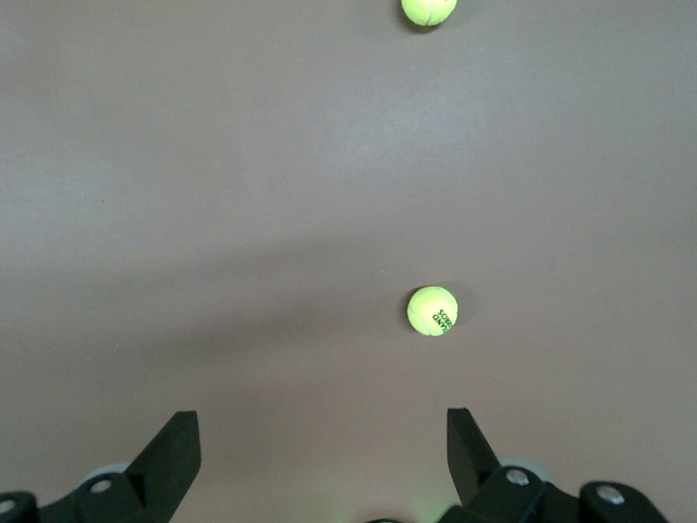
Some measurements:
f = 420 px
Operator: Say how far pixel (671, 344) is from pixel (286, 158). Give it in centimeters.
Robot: roughly 63.4 centimeters
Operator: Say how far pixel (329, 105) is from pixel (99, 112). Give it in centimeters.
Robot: roughly 31.0 centimeters
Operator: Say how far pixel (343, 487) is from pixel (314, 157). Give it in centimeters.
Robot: roughly 52.1 centimeters
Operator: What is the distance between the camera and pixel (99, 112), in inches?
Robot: 22.2 inches or so.
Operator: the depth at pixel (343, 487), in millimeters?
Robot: Looks like 681 millimeters.
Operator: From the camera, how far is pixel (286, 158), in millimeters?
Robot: Maybe 576 millimeters.
